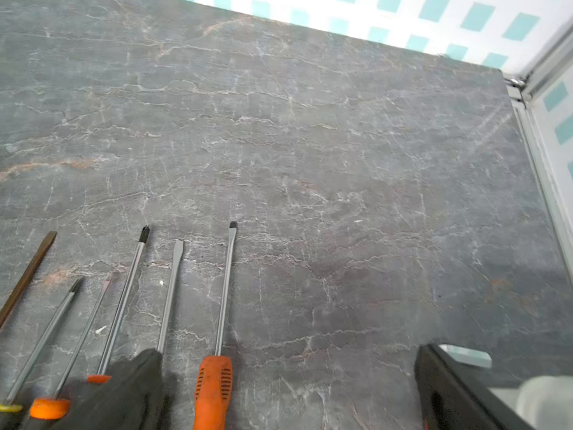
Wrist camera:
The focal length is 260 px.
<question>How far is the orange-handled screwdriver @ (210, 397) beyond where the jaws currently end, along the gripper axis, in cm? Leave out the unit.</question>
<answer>3.4</answer>
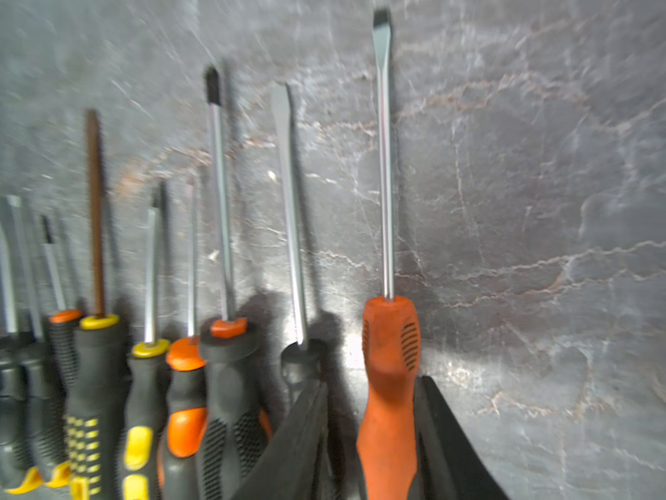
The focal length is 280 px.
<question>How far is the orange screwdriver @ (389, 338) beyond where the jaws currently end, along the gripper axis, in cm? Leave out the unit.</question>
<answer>1.3</answer>
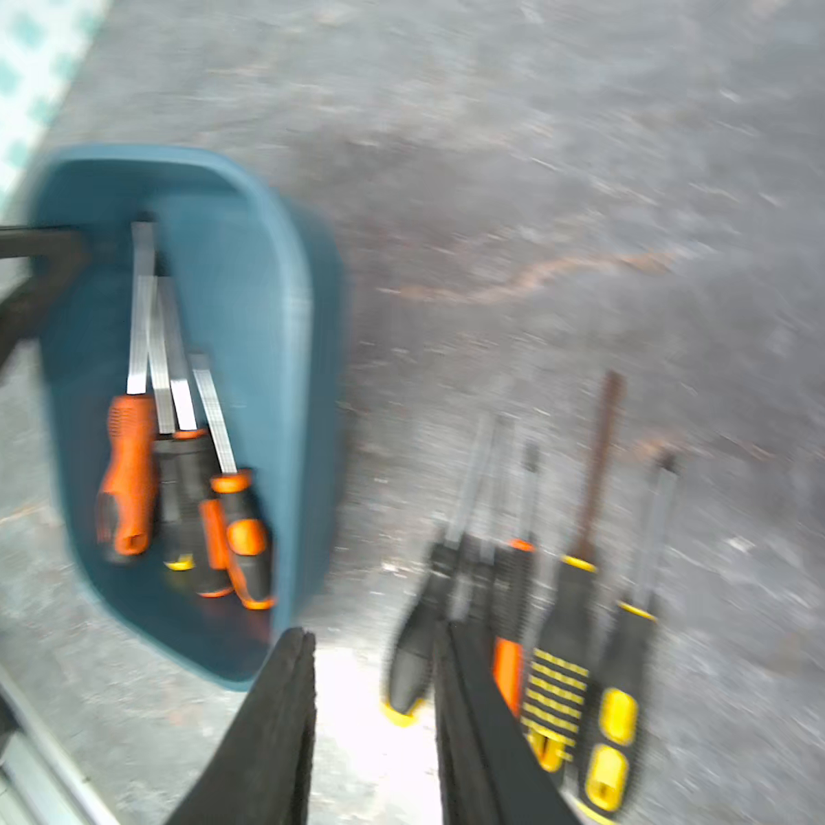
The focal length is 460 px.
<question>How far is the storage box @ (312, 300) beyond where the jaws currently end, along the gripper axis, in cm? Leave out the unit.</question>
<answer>10.9</answer>
